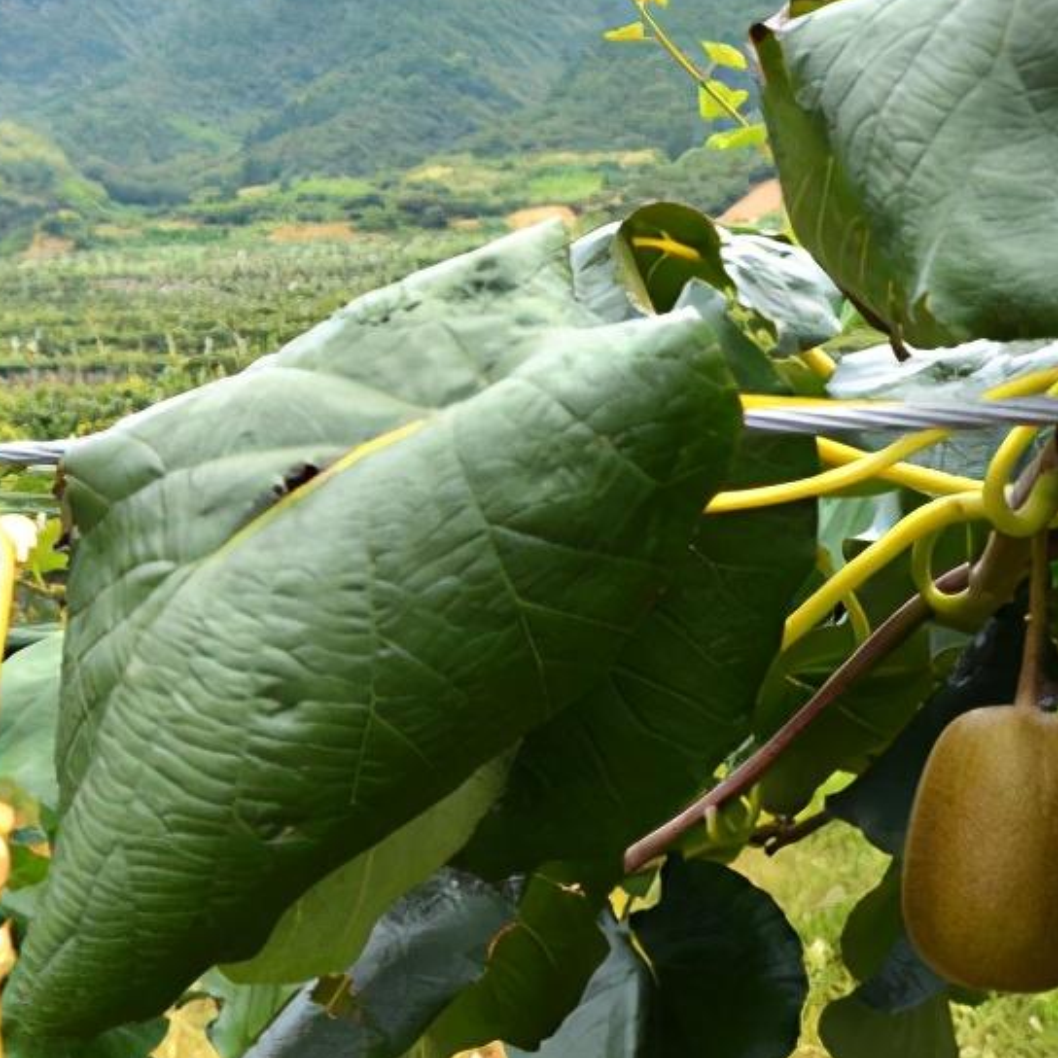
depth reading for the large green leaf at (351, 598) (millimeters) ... 383
